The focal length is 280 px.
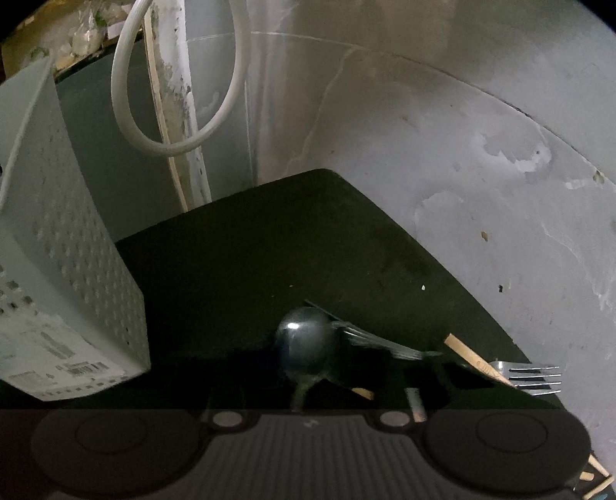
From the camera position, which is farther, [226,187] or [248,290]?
[226,187]

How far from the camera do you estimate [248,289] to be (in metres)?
0.193

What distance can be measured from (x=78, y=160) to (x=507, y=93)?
2.968 ft

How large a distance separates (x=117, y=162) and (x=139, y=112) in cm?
15.8

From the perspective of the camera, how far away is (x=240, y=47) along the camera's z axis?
0.882 feet

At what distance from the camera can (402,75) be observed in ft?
0.560

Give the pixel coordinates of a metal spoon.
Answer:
[305,342]

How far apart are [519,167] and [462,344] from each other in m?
0.117

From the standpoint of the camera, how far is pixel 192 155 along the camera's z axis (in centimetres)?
44.3

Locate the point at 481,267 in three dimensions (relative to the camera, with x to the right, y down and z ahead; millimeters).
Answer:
(125, 3, 187)

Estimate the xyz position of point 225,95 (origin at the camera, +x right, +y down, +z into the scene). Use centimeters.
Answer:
(-14.5, -27.7, 39.2)

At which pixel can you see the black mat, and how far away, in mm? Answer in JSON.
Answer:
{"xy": [308, 238], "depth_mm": 227}

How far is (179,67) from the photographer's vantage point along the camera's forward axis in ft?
1.055

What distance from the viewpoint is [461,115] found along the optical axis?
14.9 cm

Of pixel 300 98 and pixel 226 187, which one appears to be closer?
pixel 300 98

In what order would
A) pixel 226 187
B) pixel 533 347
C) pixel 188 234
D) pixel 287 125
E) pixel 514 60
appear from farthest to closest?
pixel 226 187
pixel 287 125
pixel 188 234
pixel 533 347
pixel 514 60

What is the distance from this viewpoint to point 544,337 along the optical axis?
14.8 cm

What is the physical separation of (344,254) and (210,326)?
0.112 m

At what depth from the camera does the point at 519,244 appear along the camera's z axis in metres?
0.151
